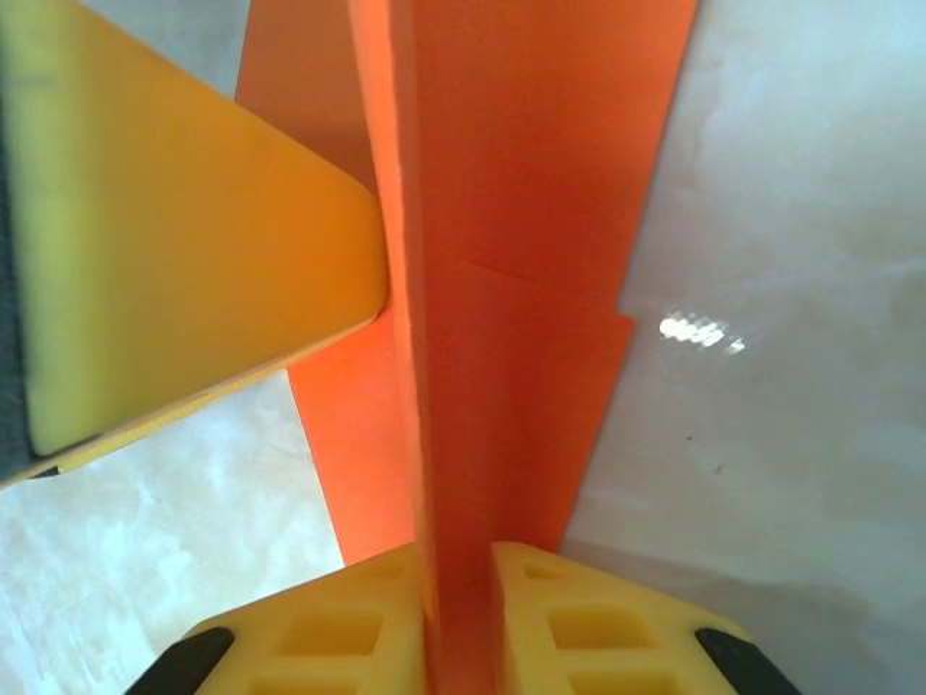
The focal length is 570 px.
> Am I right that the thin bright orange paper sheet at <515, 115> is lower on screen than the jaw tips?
No.
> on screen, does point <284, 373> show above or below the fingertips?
In the picture, point <284, 373> is above the fingertips.
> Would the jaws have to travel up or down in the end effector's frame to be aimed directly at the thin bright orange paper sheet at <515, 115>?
You'd move up.
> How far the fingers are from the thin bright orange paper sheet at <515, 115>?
I estimate 72 mm.
